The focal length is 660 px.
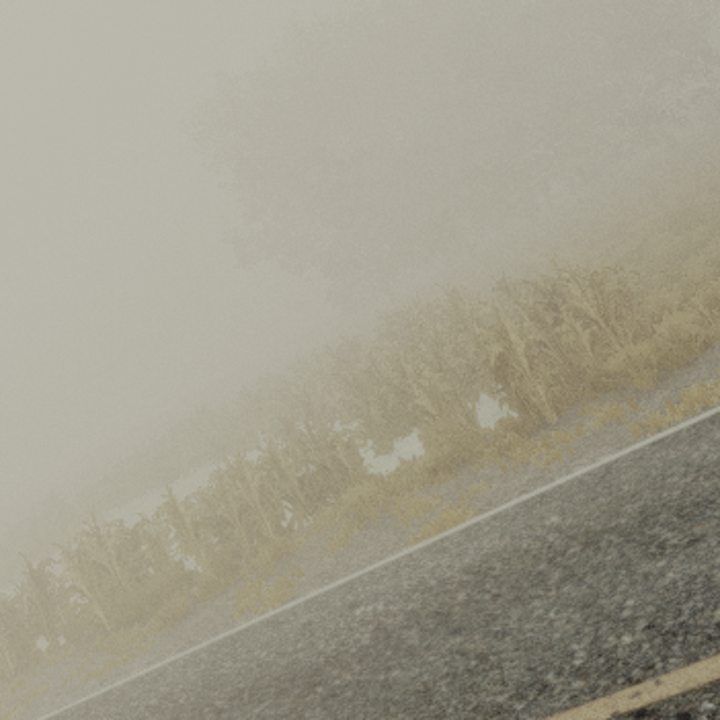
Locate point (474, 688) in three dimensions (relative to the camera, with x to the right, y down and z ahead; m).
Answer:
(0.81, 2.39, 5.31)

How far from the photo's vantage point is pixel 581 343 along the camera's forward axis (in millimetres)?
10361

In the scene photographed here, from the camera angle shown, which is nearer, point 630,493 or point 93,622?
point 630,493

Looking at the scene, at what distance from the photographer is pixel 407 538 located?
915 cm

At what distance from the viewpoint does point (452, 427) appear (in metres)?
11.0

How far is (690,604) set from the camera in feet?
16.4

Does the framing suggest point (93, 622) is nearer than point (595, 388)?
No

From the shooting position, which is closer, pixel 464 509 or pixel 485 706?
pixel 485 706

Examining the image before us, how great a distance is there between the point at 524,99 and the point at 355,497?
113 ft

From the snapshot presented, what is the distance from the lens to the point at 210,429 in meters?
24.6

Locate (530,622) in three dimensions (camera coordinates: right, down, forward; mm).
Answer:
(1314, 2048, 5707)

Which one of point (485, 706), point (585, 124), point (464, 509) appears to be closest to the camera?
point (485, 706)

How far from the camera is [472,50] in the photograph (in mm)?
34875

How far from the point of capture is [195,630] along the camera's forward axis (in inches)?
394

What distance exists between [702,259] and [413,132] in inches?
1210

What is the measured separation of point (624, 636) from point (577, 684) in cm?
49

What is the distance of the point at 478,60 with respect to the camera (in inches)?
1319

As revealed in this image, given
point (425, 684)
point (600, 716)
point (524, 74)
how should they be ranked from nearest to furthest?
point (600, 716), point (425, 684), point (524, 74)

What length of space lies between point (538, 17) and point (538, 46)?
1.50 m

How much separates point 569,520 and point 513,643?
176cm

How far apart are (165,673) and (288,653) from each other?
7.54 ft

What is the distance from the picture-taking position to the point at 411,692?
5.65 m
